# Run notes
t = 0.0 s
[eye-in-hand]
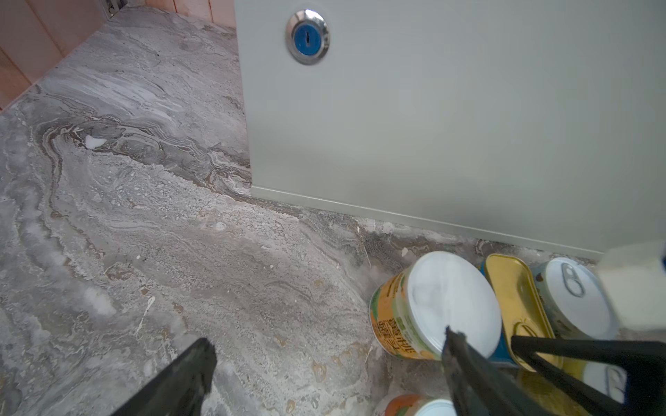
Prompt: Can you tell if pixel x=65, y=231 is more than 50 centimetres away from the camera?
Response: no

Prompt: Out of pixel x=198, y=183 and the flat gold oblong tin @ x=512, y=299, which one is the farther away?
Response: pixel x=198, y=183

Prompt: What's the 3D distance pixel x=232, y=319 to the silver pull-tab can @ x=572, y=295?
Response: approx. 33.5 centimetres

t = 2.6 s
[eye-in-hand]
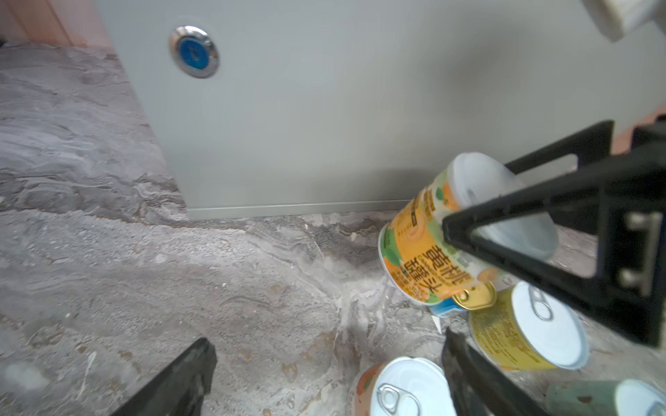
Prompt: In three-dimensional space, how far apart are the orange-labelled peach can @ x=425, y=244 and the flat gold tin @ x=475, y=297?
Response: approx. 13.3 centimetres

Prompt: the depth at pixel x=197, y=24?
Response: approx. 13.1 centimetres

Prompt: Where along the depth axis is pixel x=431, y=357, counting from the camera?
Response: approx. 24.4 centimetres

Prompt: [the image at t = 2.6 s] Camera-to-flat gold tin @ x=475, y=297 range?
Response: approx. 23.5 centimetres

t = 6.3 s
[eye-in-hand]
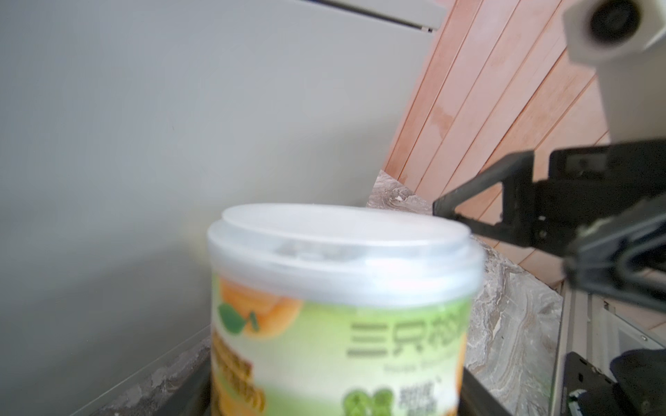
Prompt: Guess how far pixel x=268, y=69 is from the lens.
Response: approx. 15.9 centimetres

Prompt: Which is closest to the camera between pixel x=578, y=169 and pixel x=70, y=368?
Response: pixel x=578, y=169

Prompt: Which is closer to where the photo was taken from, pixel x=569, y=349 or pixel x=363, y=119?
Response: pixel x=363, y=119

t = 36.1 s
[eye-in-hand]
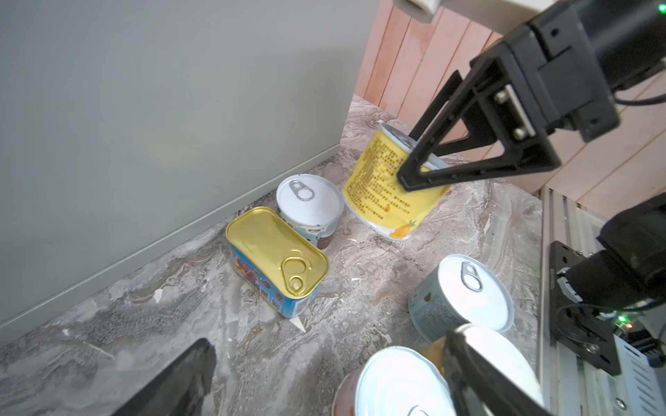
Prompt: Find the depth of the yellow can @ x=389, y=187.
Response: approx. 17.0 centimetres

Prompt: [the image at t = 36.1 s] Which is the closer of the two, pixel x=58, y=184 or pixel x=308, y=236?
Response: pixel x=58, y=184

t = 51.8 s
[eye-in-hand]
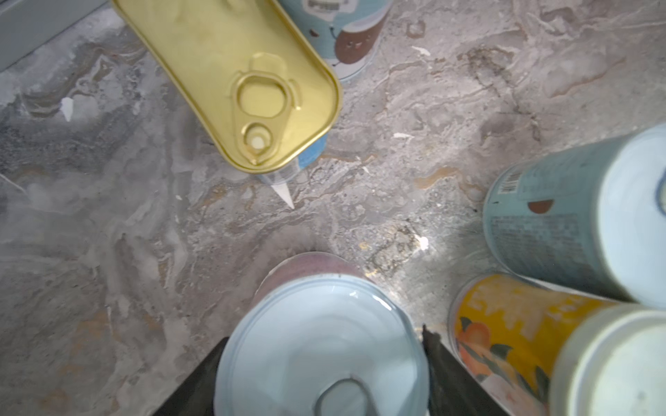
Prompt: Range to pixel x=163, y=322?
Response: approx. 13.7 centimetres

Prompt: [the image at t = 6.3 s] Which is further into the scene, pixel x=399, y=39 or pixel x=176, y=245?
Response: pixel x=399, y=39

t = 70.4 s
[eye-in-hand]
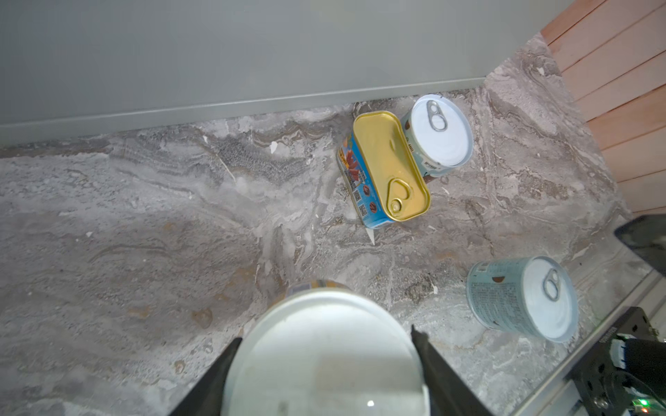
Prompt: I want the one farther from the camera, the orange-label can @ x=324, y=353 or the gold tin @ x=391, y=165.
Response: the gold tin

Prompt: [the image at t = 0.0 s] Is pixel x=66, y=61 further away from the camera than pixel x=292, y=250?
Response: yes

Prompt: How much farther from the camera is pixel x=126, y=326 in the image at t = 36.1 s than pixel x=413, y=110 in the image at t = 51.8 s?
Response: 4.5 centimetres

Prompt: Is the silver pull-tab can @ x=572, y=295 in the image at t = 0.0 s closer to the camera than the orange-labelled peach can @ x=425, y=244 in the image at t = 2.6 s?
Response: no

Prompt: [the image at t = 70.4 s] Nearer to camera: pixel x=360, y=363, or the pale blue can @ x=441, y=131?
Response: pixel x=360, y=363

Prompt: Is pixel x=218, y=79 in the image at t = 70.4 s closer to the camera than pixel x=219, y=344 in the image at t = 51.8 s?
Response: no

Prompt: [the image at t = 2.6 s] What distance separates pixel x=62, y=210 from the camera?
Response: approx. 24.7 centimetres

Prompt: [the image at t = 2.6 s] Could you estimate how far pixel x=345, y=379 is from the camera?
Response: approx. 21.9 centimetres

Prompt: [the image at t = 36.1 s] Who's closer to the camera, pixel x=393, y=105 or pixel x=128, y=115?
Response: pixel x=128, y=115

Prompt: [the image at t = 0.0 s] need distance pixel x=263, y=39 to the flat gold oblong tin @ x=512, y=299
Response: approx. 29.9 centimetres

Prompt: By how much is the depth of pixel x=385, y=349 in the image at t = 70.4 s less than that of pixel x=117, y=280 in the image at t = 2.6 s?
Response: 14.6 centimetres

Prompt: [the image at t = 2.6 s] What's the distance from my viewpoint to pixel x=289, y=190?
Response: approx. 26.3 centimetres

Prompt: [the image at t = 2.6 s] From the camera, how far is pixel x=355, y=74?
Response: approx. 17.2 centimetres

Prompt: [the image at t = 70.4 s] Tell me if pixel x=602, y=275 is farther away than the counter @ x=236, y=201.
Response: yes

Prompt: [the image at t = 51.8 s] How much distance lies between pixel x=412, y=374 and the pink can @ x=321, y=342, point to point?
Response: approx. 3.4 centimetres

